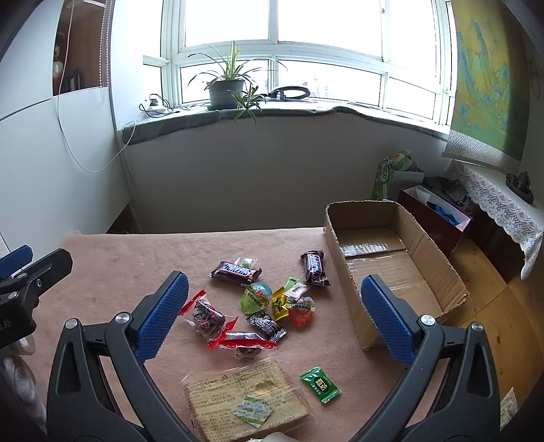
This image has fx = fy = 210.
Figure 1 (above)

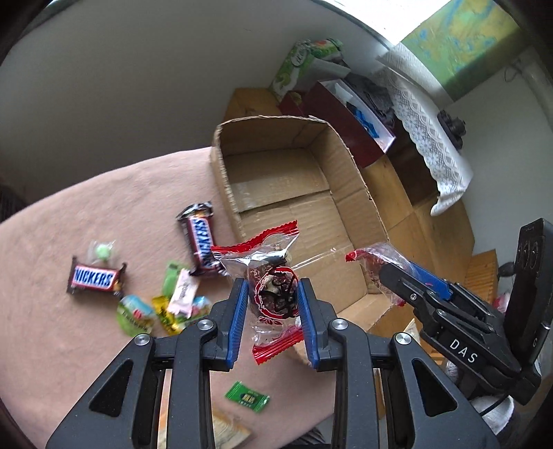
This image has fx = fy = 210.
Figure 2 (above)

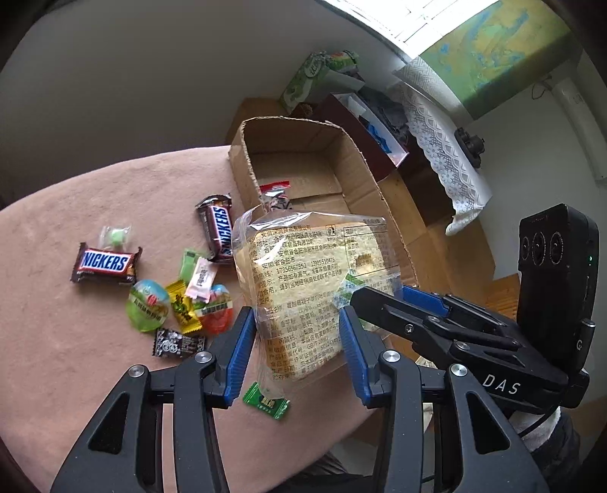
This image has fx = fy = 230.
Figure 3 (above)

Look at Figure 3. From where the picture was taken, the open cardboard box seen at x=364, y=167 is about 30 centimeters away.
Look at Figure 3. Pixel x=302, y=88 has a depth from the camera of 65 centimeters.
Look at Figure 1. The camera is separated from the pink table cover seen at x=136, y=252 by 35 centimeters.
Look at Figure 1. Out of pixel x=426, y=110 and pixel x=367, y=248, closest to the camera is pixel x=367, y=248.
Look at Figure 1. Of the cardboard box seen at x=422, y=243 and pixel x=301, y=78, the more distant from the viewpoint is pixel x=301, y=78.
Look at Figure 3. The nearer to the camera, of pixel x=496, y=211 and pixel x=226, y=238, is pixel x=226, y=238.
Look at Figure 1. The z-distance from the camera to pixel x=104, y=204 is 59 centimeters.
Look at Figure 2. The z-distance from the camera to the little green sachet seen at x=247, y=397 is 18 centimeters.
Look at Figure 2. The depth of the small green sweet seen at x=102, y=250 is 16 centimeters.
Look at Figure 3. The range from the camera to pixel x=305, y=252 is 12 centimeters.
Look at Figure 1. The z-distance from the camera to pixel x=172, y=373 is 18 centimeters.
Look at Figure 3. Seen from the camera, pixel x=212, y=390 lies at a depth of 6 centimeters.
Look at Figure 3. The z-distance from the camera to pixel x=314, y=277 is 12 centimeters.
